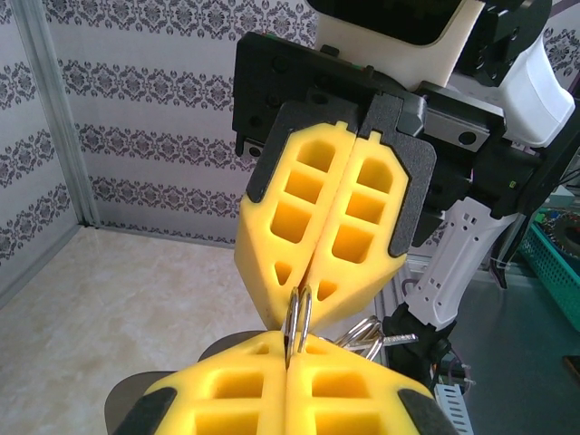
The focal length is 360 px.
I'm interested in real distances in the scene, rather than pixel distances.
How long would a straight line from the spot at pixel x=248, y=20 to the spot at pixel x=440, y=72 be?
0.603 m.
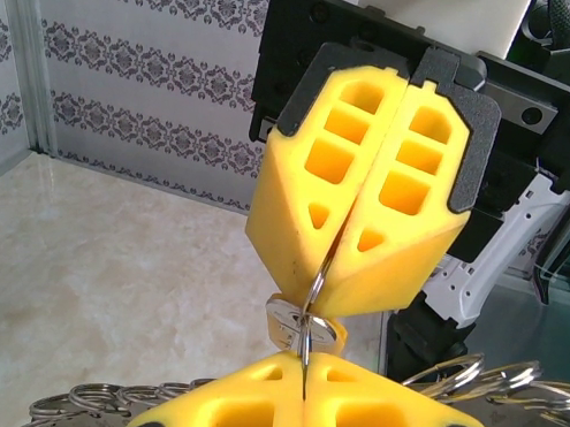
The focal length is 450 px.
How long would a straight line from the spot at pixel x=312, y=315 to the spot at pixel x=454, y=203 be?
0.042 m.
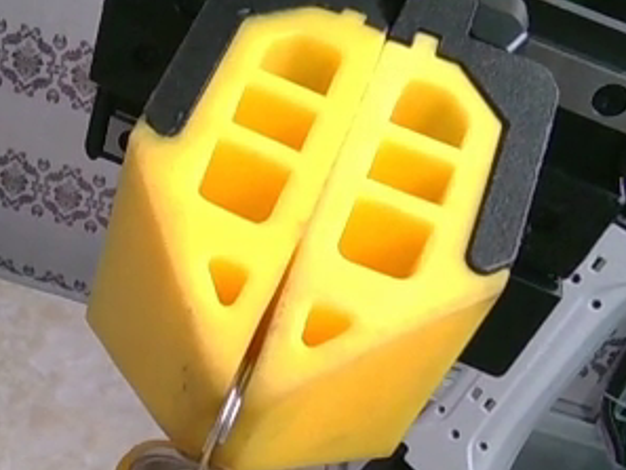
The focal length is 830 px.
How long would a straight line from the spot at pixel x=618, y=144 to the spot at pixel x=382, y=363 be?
0.082 m.
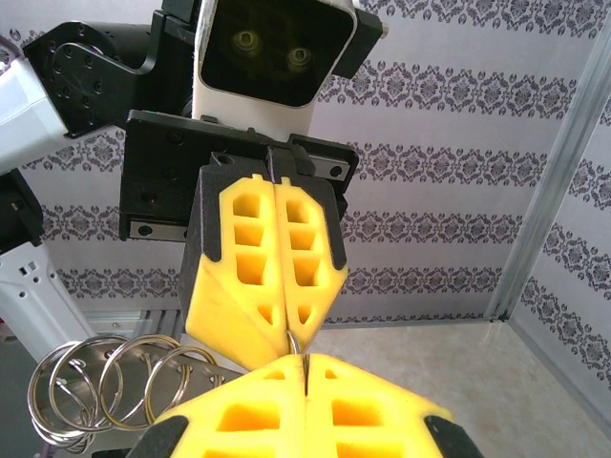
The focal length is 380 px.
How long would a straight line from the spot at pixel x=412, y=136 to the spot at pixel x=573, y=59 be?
0.300 m.
